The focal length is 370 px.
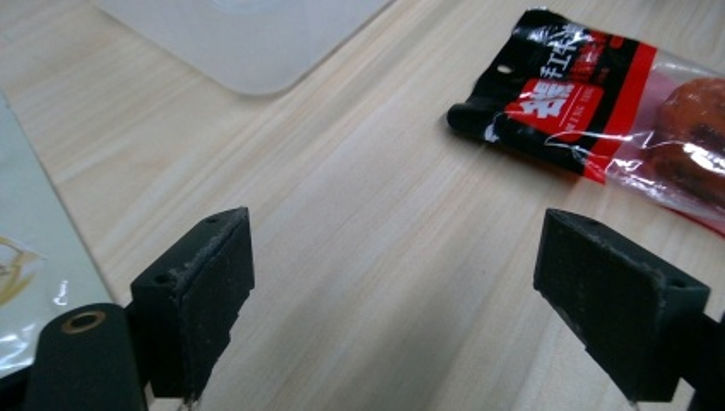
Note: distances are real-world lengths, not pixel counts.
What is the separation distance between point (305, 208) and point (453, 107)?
0.080m

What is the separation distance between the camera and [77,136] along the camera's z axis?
0.159 m

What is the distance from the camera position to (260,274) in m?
0.132

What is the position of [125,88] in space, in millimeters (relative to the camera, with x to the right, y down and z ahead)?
(-112, -55, 174)

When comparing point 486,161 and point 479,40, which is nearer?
point 486,161

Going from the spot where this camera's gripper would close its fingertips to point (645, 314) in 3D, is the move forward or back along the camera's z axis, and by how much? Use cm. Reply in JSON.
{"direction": "back", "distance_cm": 4.9}

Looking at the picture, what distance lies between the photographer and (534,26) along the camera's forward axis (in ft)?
0.667

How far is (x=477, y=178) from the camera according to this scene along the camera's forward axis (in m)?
0.157

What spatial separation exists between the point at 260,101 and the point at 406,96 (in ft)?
0.226

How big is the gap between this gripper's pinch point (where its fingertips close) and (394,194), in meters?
0.040

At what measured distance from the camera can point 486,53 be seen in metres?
0.198

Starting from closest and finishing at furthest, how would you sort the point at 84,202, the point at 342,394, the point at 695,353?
the point at 695,353, the point at 342,394, the point at 84,202

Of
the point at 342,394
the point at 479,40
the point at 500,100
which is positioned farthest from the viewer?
the point at 479,40

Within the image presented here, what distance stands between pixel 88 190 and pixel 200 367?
11.8 centimetres

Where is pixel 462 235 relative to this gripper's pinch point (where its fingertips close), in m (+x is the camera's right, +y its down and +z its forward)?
(0.029, 0.004, 0.030)

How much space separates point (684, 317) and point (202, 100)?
0.599 feet

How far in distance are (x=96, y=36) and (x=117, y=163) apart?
8.6cm

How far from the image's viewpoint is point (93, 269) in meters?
0.128

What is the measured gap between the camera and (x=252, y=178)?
0.152 meters

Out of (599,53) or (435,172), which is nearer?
(435,172)

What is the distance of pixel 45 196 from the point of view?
0.141 meters

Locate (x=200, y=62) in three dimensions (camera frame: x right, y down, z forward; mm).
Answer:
(-80, -71, 183)

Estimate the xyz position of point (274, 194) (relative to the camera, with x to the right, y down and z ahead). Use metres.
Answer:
(-0.035, -0.005, 0.149)

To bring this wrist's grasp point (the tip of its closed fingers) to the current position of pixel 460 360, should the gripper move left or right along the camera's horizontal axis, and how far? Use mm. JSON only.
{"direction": "right", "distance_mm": 23}

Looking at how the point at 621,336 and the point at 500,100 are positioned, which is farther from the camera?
the point at 500,100

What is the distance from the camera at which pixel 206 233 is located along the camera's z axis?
0.255 feet

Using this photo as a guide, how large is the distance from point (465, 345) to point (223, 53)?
17.3cm
